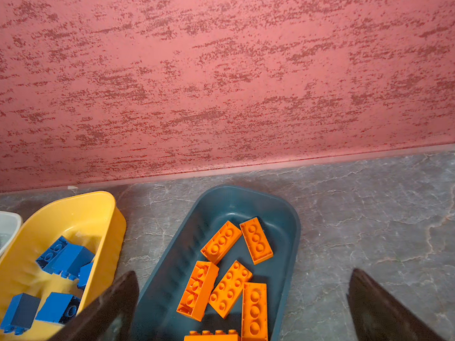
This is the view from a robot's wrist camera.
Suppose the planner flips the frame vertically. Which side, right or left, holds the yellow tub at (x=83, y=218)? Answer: Left
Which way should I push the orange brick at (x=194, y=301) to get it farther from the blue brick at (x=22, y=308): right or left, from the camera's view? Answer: Right
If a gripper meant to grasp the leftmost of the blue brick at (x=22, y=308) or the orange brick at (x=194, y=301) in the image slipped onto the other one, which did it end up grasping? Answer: The orange brick
